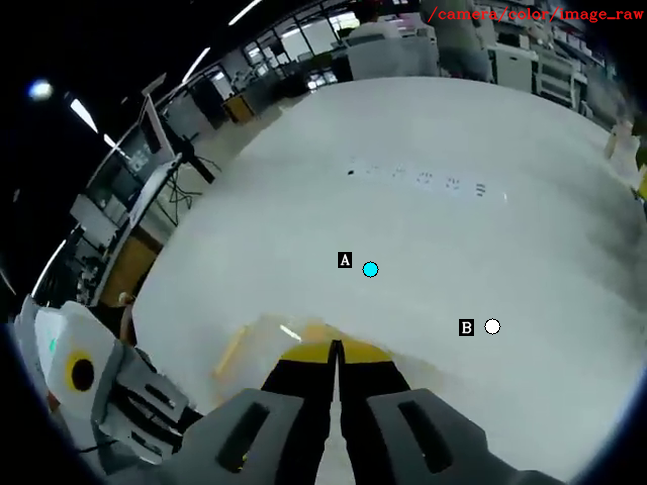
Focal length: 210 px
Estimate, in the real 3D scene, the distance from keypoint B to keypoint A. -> Approximately 6.0 in.
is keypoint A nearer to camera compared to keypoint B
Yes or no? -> No
